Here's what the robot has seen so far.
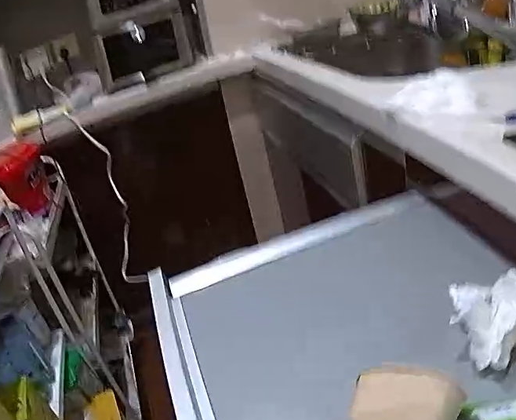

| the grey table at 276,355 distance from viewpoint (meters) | 0.45 |
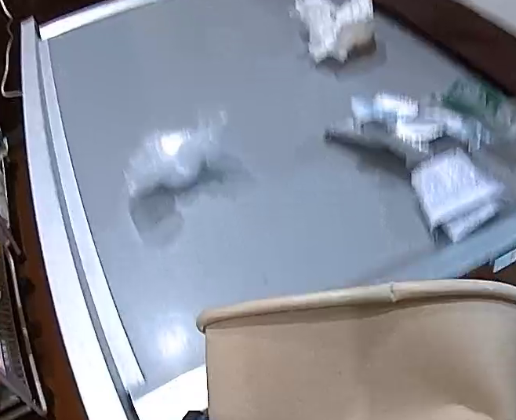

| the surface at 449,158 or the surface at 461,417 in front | surface at 461,417 |
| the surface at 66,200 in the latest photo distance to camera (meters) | 0.33 |
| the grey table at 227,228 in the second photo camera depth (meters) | 0.30 |
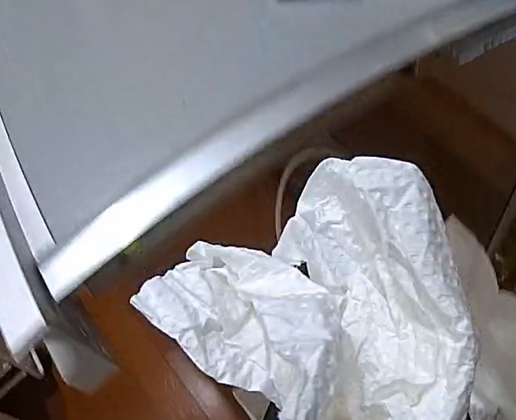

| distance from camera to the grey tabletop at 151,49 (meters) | 0.26 |
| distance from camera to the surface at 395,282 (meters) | 0.09 |
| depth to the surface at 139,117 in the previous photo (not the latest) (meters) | 0.39 |
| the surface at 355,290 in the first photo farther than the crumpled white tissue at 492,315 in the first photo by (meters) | 0.13 |
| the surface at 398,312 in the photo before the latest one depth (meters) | 0.09 |
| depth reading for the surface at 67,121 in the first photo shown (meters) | 1.26 |
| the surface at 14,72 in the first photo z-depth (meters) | 1.40 |
